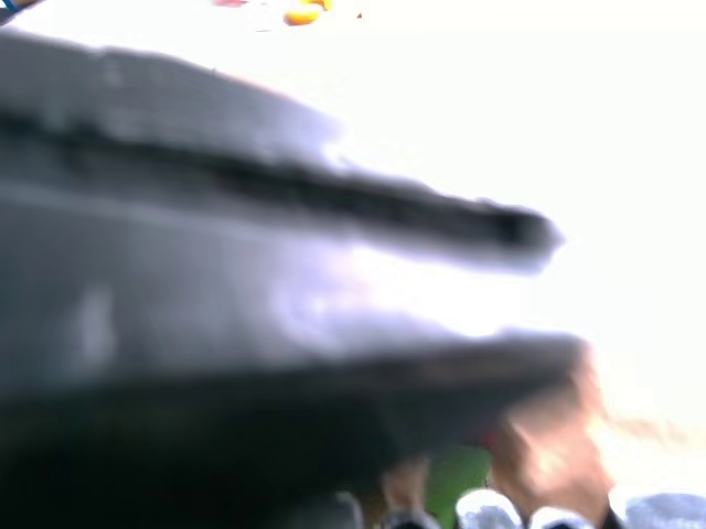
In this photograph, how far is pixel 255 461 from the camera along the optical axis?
0.06m

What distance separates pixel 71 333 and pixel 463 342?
76 mm

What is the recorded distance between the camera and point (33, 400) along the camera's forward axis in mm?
63

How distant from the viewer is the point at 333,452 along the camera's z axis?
0.221ft

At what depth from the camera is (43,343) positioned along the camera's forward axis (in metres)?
0.07

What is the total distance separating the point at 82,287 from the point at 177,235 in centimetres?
2.2

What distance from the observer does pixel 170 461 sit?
0.06m

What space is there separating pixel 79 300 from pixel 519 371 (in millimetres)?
88

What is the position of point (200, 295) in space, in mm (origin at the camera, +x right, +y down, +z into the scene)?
(-29, 6, 86)

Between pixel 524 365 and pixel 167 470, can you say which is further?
pixel 524 365

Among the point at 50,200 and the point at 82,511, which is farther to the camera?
the point at 50,200

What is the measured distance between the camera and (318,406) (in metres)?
0.07

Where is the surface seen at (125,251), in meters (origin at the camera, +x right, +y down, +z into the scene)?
(-0.046, -0.003, 0.089)

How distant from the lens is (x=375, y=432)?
0.07 metres

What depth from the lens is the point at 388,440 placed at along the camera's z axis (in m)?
0.07

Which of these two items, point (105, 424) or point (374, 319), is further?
point (374, 319)

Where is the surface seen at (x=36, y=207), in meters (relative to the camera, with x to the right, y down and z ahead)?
(-0.066, -0.012, 0.091)

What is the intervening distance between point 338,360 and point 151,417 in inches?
1.28

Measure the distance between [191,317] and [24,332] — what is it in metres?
0.03

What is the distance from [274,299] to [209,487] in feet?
0.13

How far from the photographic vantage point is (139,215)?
9.7cm
